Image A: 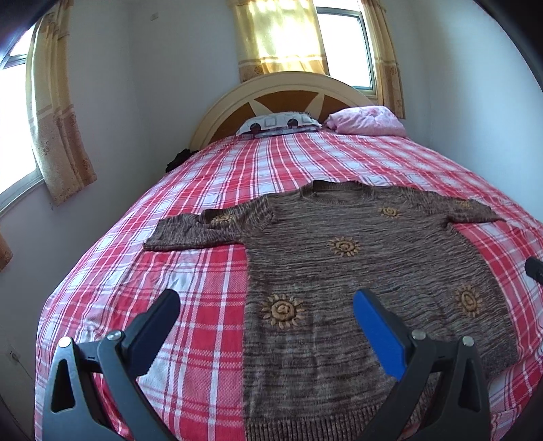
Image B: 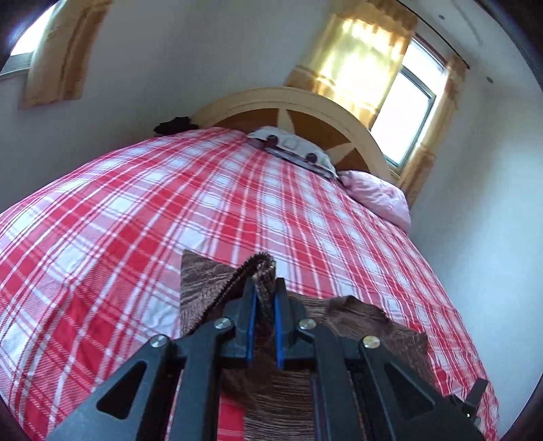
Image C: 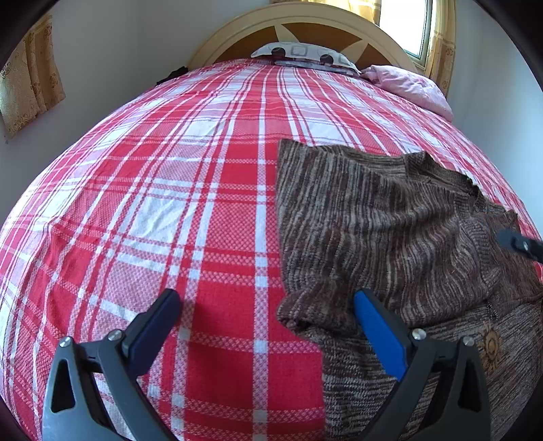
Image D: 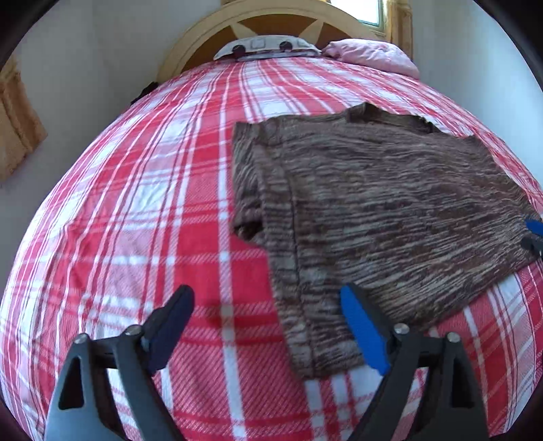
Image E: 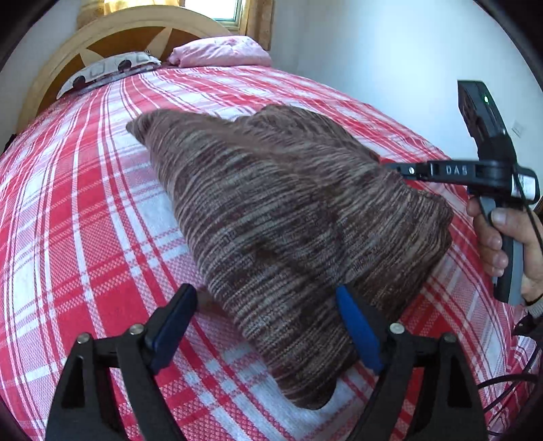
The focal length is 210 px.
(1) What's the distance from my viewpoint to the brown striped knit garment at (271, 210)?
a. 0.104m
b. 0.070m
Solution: a
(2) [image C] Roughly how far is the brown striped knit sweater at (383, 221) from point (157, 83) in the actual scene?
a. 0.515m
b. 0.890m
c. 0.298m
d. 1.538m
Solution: d
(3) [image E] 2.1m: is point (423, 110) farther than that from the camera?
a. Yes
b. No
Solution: b
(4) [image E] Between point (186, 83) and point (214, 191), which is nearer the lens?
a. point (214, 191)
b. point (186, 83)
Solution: a
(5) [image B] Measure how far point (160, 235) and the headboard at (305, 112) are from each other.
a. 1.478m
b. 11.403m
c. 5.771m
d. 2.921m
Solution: a
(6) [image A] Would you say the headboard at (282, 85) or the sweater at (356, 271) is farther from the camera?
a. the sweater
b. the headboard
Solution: b
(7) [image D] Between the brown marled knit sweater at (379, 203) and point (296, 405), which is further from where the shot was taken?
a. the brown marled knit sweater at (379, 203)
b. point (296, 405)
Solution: a
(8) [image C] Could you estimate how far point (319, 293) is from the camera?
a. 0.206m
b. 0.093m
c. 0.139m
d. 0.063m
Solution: b
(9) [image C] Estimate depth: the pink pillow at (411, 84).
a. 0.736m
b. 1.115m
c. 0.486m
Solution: a
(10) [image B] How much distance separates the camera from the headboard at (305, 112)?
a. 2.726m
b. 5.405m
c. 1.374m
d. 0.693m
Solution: c
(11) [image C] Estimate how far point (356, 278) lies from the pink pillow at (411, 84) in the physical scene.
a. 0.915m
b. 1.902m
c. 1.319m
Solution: c
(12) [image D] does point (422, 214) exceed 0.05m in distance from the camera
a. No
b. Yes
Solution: b
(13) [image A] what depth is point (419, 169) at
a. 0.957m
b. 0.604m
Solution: b
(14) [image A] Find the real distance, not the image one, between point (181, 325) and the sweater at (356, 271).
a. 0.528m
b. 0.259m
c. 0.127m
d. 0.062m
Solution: b
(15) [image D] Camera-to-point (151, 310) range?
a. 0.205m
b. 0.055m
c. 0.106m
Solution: c
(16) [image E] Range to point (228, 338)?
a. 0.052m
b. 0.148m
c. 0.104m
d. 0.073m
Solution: c
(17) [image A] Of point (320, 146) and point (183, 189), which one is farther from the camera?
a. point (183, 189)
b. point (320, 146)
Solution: b
